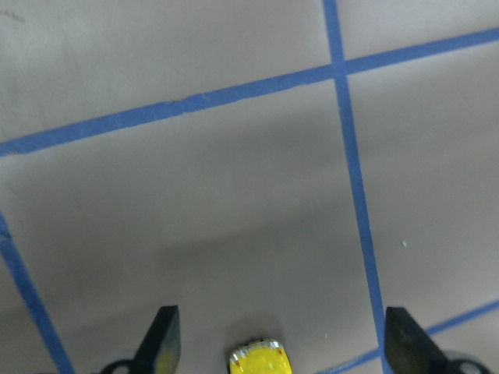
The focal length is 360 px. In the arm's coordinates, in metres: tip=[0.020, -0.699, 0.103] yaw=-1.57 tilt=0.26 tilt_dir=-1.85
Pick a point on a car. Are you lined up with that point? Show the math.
Car: pixel (262, 356)
Where the gripper would land: (233, 243)
Error right in the picture ≈ 0.019 m
Error up in the picture ≈ -0.093 m
Picture right, in the arm's axes = (cos(yaw), sin(yaw)) = (cos(-1.57), sin(-1.57)) = (0.001, -1.000)
Picture up, in the arm's axes = (-sin(yaw), cos(yaw)) = (1.000, 0.001)
Move = error right · picture right + error up · picture up = 0.019 · (0.001, -1.000) + (-0.093) · (1.000, 0.001) = (-0.093, -0.019) m
New position = tip + move = (0.020, -0.699) + (-0.093, -0.019) = (-0.073, -0.718) m
Length of the move = √((-0.093)² + (-0.019)²) = 0.095 m
Lined up (within 0.02 m)? 0.095 ≥ 0.02, so no
